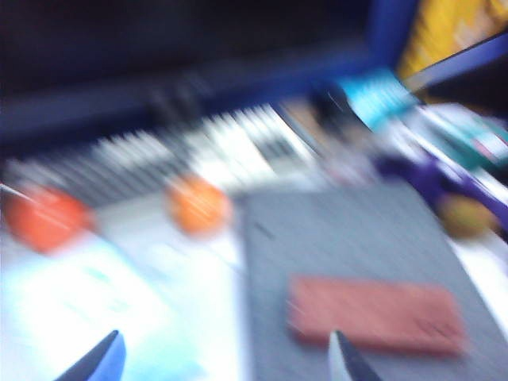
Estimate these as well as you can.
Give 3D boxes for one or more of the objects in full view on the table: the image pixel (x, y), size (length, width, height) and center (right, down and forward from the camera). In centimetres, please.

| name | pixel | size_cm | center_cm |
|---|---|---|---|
| orange ball | [51, 217] | [11.6, 6.1, 9.5] | [-25.7, 5.2, 45.1] |
| orange ball | [198, 206] | [10.7, 6.7, 6.2] | [-8.7, 2.2, 50.9] |

